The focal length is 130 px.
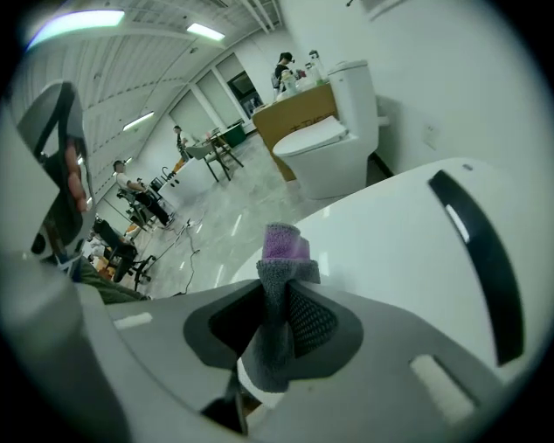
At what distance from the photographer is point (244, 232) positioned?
1.088 meters

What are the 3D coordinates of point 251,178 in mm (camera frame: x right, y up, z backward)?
(-344, 571, -1689)

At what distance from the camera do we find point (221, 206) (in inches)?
62.09

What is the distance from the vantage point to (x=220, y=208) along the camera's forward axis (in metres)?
1.553

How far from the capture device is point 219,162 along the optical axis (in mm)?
1895

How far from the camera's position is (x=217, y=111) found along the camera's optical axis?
11.983 feet

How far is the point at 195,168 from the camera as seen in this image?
2.169 m

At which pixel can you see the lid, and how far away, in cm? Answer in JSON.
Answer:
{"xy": [391, 259], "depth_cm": 14.8}

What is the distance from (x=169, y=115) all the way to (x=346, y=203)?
6.562 meters

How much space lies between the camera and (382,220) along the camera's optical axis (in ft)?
0.595

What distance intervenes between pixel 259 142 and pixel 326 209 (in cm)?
319.2

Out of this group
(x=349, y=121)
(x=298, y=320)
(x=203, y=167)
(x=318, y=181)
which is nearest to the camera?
(x=298, y=320)

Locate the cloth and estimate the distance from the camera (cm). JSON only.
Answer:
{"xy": [282, 287], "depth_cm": 9.7}

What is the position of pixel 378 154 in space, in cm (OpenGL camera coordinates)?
(78.5, 50.8, -79.6)

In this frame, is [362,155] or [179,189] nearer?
[362,155]

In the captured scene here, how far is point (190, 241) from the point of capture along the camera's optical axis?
1.409 metres

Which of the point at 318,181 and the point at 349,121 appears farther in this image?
the point at 318,181

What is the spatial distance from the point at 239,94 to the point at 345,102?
4.918m

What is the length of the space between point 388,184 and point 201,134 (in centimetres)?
594.3
